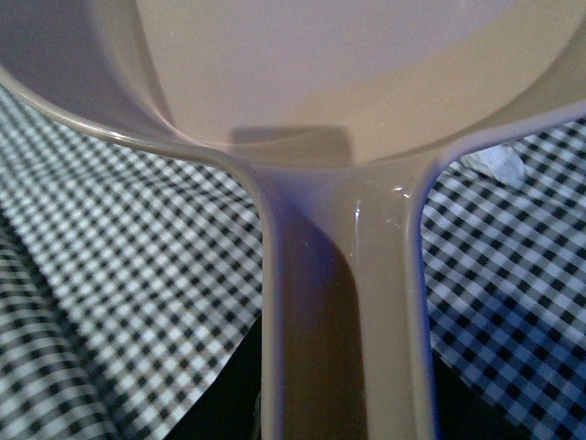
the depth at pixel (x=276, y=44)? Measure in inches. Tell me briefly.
Pixel (x=276, y=44) is at a depth of 6 inches.
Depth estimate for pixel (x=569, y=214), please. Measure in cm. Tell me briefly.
Pixel (x=569, y=214) appears at a camera distance of 36 centimetres.
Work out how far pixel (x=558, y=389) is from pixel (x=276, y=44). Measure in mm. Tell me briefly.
Going straight from pixel (x=558, y=389) to pixel (x=276, y=44) covers 338 millimetres.
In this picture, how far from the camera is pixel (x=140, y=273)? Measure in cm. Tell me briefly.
Relative to the camera, pixel (x=140, y=273) sits at a depth of 43 centimetres.
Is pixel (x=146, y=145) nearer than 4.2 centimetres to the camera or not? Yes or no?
No.
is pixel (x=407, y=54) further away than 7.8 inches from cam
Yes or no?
No.
